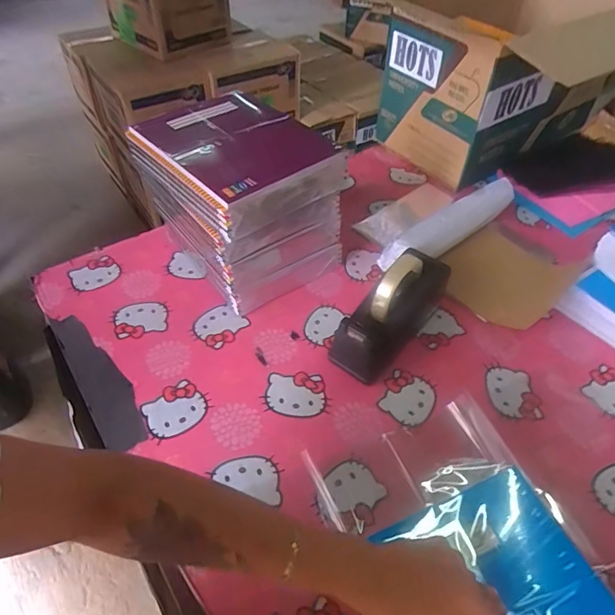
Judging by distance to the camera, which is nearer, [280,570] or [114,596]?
[280,570]

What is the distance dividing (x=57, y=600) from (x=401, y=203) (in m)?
1.372

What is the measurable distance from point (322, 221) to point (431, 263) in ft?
0.594

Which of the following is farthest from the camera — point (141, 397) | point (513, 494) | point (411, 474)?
point (141, 397)

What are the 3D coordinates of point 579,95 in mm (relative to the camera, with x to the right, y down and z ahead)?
(620, -483, 1058)

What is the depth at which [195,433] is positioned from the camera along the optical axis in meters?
0.612

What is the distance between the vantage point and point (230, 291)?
0.706m

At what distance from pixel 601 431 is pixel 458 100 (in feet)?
2.145

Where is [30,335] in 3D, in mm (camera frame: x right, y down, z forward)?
(-1126, 113, 1884)

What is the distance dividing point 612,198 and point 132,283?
1.011m

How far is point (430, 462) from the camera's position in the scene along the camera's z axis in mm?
586

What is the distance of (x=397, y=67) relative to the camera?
3.339ft

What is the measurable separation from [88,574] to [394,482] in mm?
1169

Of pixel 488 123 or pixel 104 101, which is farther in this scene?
pixel 104 101

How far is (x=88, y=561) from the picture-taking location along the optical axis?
1333 millimetres

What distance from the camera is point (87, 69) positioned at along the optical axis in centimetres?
188.8

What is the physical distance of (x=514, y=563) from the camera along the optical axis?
0.460 m

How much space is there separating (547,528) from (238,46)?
2.399 meters

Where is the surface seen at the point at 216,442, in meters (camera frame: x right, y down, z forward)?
(-0.118, 0.175, 0.601)

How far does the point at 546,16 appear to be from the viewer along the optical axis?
1.214 meters

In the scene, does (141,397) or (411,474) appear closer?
(411,474)

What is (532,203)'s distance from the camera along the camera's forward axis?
3.282 feet

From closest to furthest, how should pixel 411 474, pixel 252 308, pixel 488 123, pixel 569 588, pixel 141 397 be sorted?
pixel 569 588
pixel 411 474
pixel 141 397
pixel 252 308
pixel 488 123
